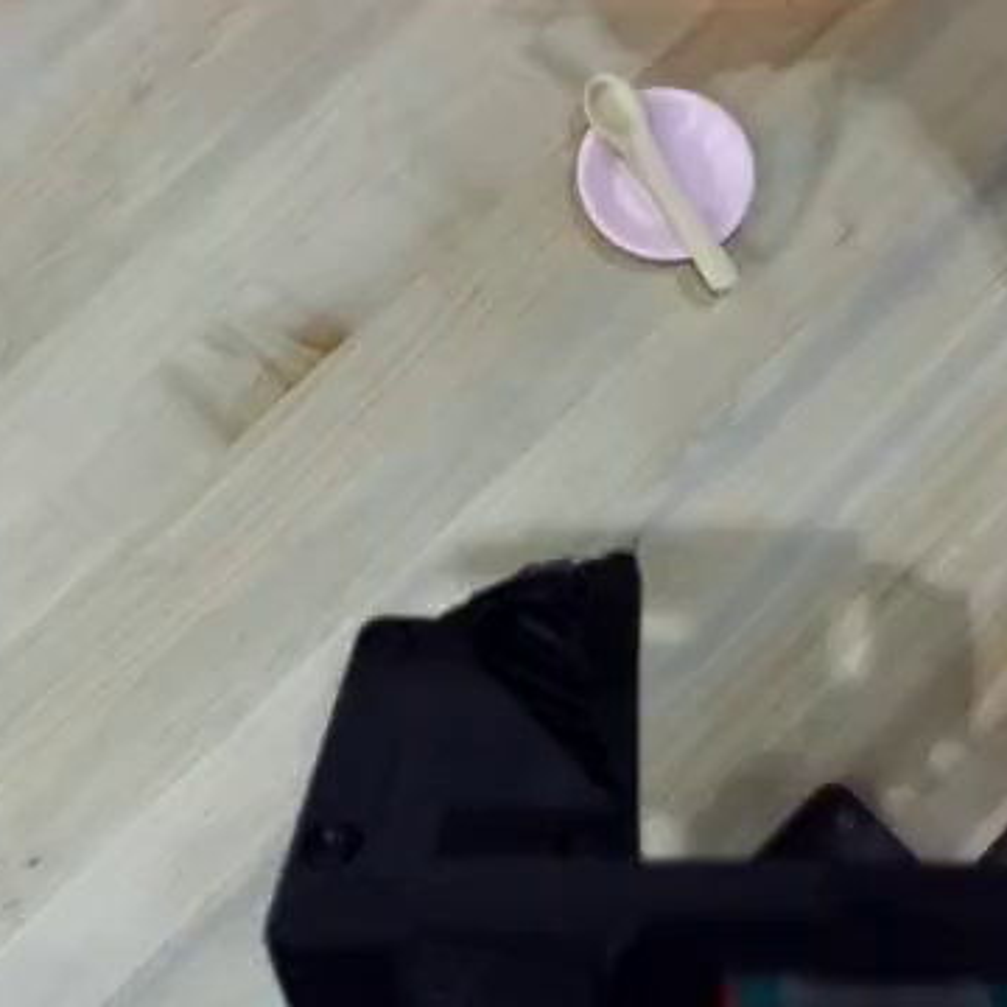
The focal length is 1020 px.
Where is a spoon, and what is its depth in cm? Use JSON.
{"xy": [611, 99], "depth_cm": 45.6}
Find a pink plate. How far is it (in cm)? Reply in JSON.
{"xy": [697, 130], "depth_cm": 45.9}
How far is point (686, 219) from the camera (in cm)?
45.2
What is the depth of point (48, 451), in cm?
44.0
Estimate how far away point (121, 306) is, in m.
0.447
